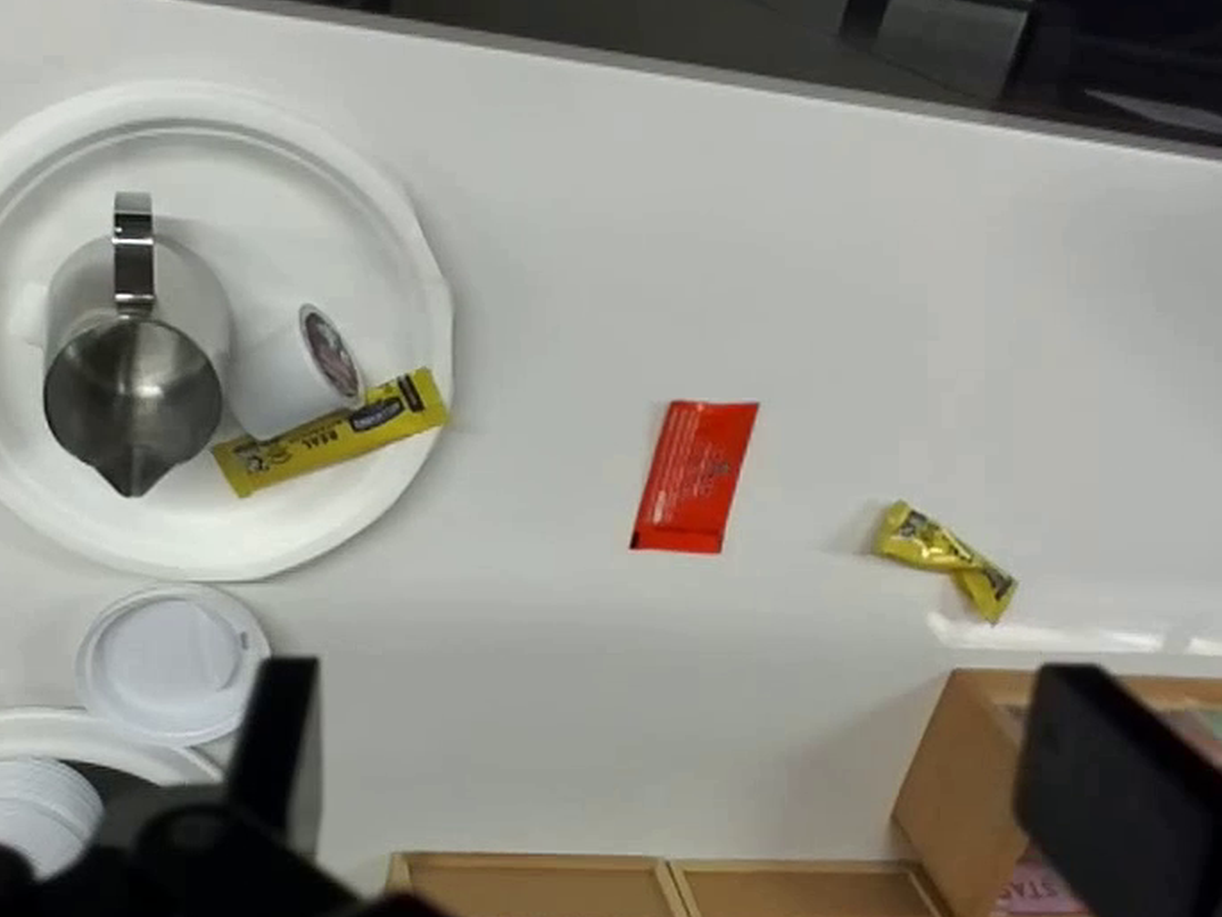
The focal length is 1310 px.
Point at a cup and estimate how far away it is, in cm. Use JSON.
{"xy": [298, 379], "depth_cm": 53.7}
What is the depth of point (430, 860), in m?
0.748
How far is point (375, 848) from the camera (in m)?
0.739
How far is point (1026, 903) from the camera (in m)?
0.701
